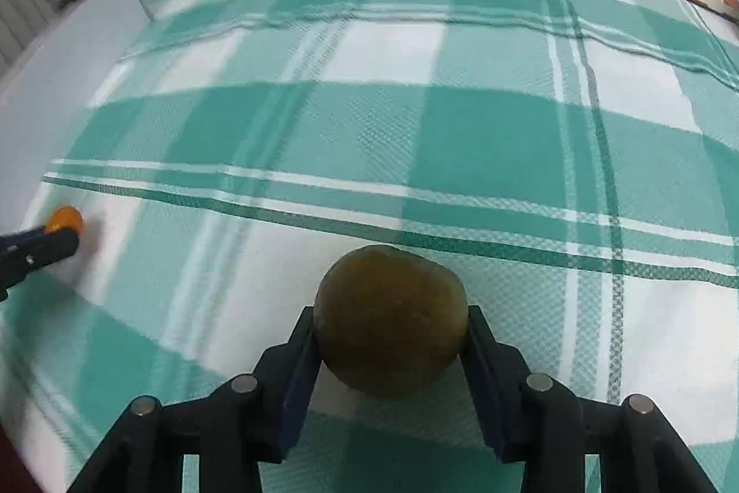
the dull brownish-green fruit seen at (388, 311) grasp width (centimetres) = 4.4
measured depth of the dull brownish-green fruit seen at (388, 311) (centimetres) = 9.2
